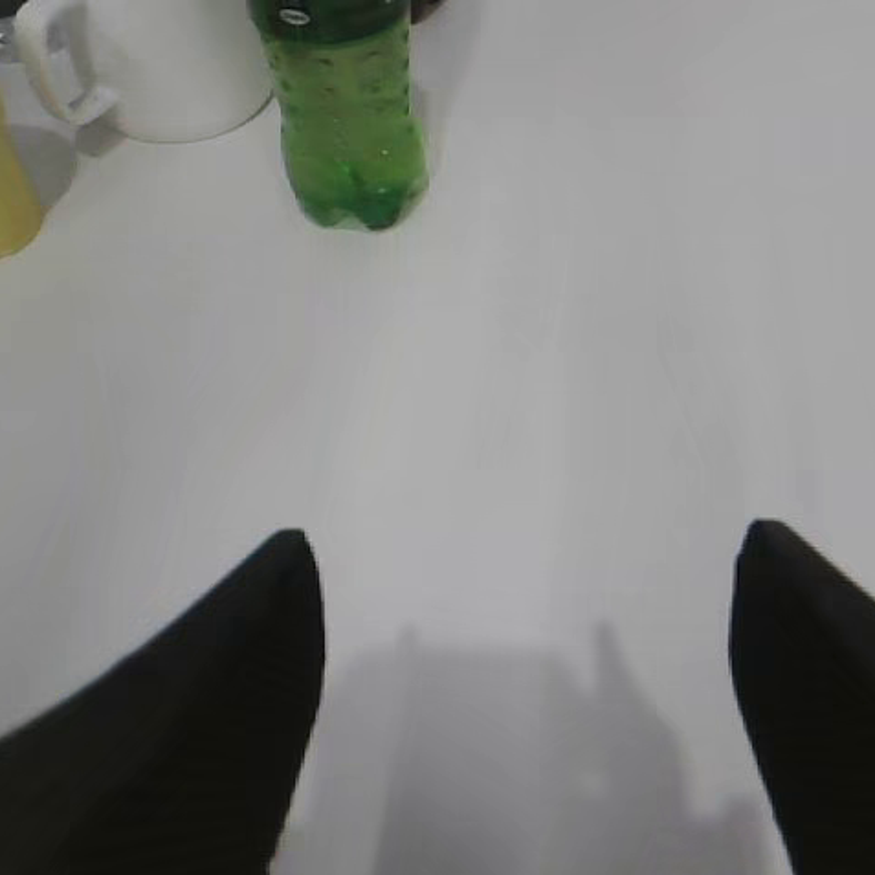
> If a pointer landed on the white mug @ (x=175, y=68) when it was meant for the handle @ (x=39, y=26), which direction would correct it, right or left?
left
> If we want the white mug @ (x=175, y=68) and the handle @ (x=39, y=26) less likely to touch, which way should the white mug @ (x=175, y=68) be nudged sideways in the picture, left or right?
right
